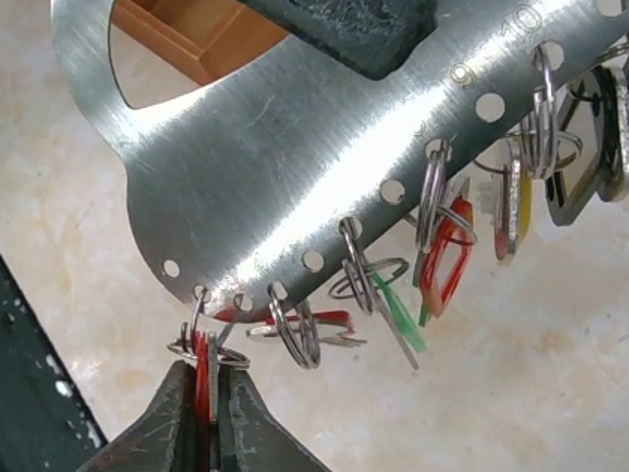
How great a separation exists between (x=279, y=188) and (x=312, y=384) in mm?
221

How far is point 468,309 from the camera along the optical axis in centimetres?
32.1

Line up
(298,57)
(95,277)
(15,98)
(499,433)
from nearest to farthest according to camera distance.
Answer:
1. (298,57)
2. (499,433)
3. (95,277)
4. (15,98)

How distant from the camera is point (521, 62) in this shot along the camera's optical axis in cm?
10.4

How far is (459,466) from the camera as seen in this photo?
0.985 feet

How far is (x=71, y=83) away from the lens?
0.126 meters

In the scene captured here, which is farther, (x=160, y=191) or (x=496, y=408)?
(x=496, y=408)

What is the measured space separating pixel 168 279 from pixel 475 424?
0.709 ft

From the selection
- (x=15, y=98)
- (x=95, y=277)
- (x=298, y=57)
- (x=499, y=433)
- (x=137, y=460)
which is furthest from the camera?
(x=15, y=98)

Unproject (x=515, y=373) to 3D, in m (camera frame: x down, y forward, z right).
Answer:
(0.064, 0.308, 0.091)

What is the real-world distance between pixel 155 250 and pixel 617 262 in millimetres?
251

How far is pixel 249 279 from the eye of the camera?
126 millimetres

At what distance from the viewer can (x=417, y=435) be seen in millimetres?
308

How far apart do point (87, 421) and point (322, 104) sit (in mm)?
289

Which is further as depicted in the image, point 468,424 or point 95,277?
point 95,277

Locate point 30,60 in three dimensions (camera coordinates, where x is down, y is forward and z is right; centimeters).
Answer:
(-12.0, 42.8, -19.4)

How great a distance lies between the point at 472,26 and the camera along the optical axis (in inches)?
4.07

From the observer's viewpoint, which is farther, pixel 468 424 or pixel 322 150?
pixel 468 424

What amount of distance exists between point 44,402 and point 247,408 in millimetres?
288

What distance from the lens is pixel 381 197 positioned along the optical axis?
0.115 m

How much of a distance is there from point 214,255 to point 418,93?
4.9 centimetres

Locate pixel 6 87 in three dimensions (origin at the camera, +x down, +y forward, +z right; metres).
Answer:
(-0.102, 0.426, -0.210)

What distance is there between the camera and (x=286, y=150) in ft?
0.386
